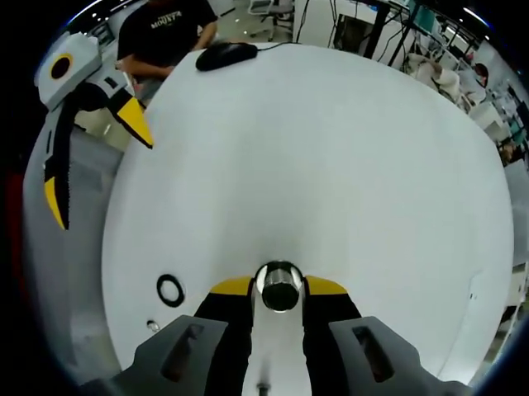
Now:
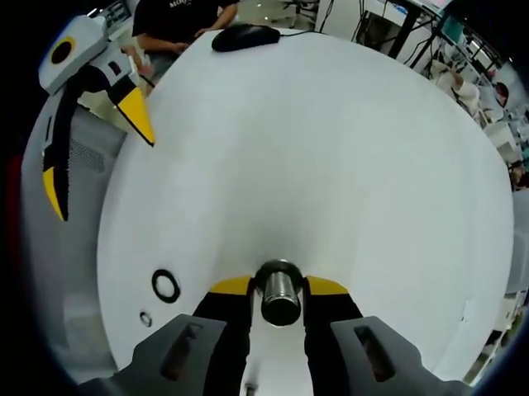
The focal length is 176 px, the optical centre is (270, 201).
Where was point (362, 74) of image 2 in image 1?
[340, 77]
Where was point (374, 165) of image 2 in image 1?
[357, 157]
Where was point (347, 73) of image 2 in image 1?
[326, 78]
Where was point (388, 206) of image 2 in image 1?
[376, 194]
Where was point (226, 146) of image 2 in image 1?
[219, 154]
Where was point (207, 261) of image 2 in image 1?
[209, 262]
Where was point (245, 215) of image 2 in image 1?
[241, 214]
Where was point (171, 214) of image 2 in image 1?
[172, 220]
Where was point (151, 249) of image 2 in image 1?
[154, 256]
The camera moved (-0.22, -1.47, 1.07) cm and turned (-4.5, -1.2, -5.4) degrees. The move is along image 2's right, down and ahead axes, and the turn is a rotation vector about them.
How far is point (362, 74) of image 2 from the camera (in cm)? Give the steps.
Match in image 1: (340, 77)
Lens distortion: too large to triangulate
Depth ≈ 18.1 cm
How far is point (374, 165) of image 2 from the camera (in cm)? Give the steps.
Match in image 1: (357, 157)
Lens distortion: too large to triangulate
Depth ≈ 15.3 cm
